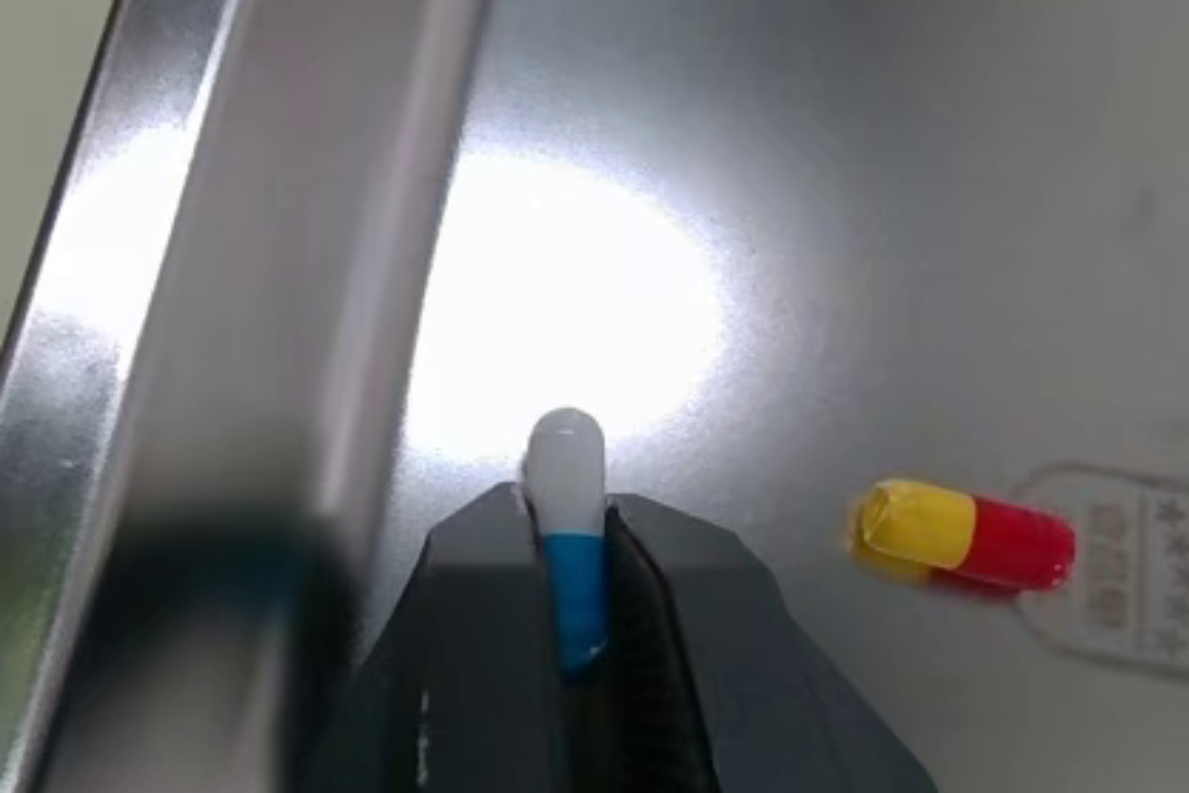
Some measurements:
Q: What size is the capsule located at column 922, row 523 along its longest edge?
A: 23 millimeters.
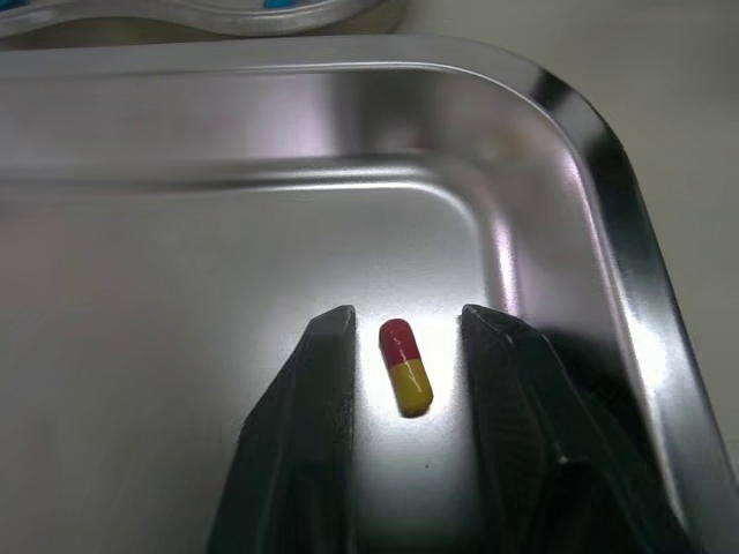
Q: What size is the red-yellow capsule along its longest edge?
A: 21 millimeters.
